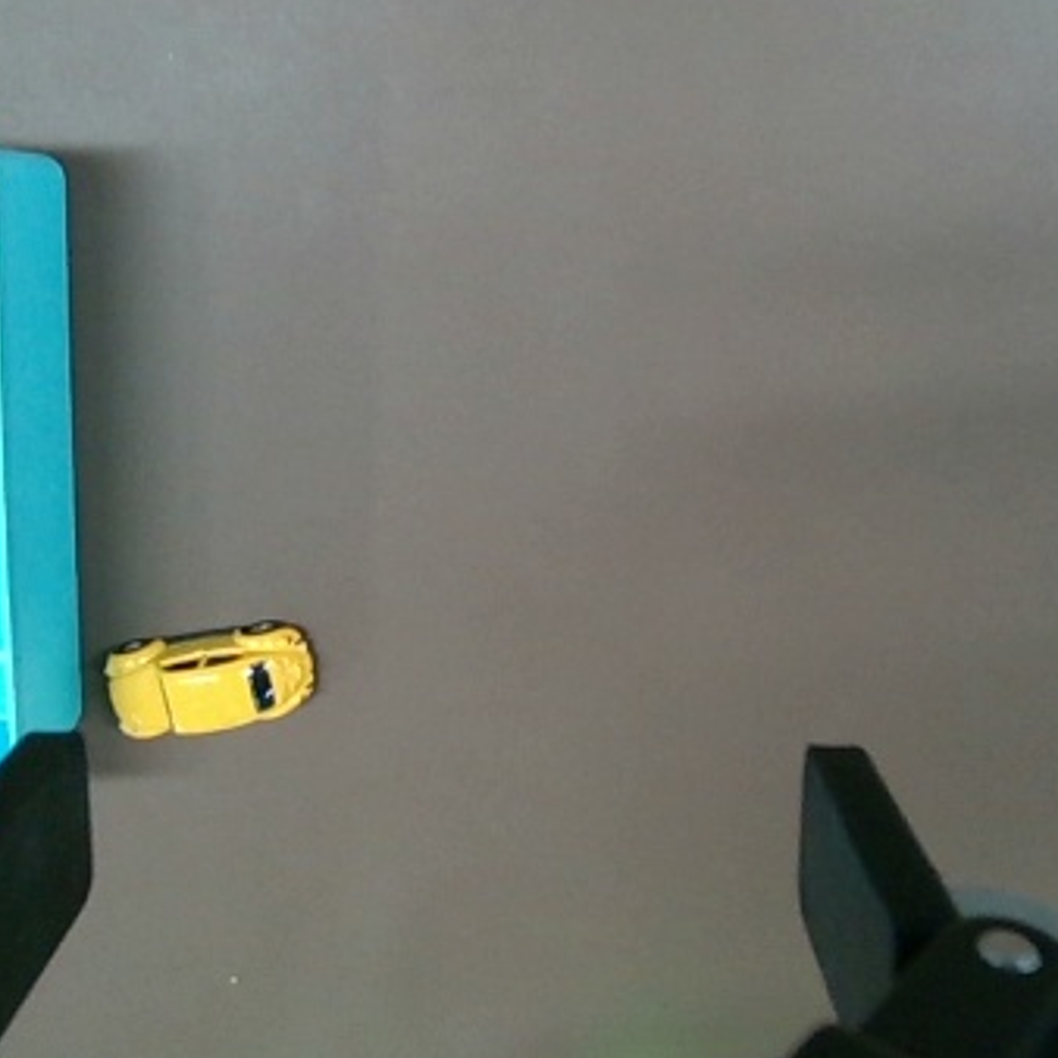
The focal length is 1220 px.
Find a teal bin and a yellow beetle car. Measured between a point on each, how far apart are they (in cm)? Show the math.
Teal bin: at (39, 439), depth: about 56.3 cm
Yellow beetle car: at (211, 683), depth: about 60.5 cm
Difference across the image: about 14.3 cm
Depth difference = 60.5 - 56.3 = 4.2 cm
Straight-line distance = sqrt(difference across the image^2 + depth difference^2) = sqrt(14.3^2 + 4.2^2) = 14.9 cm
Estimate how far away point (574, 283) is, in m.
0.598
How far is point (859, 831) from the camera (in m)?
0.126
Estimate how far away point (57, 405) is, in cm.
58.6
